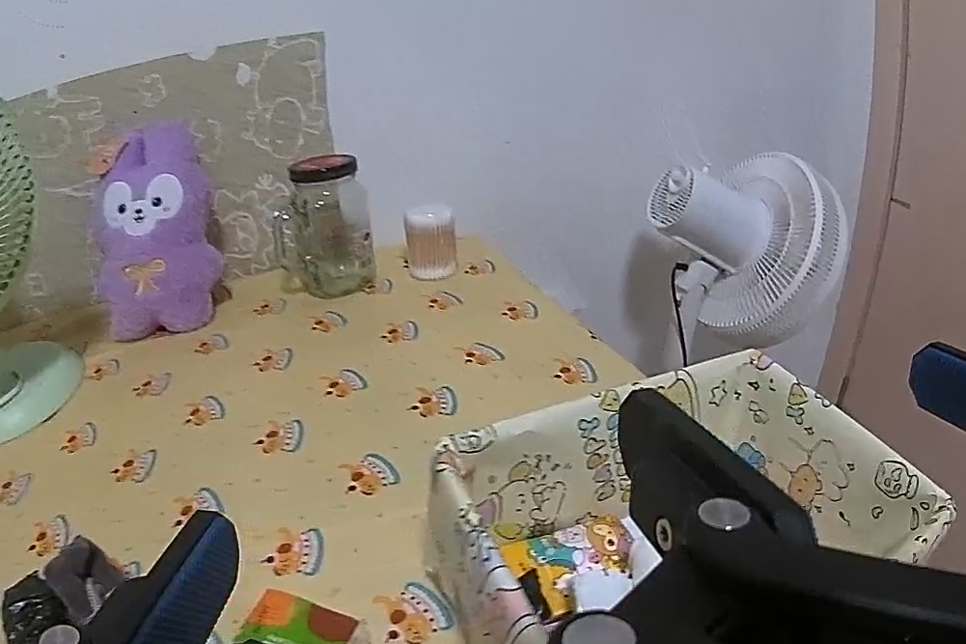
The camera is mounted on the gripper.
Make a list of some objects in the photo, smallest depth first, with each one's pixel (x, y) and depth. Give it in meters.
dark gray cloth: [81, 574], 0.246 m
purple plush toy: [159, 268], 0.545 m
glass mason jar: [323, 238], 0.598 m
cotton swab container: [429, 232], 0.632 m
white fan: [766, 237], 0.718 m

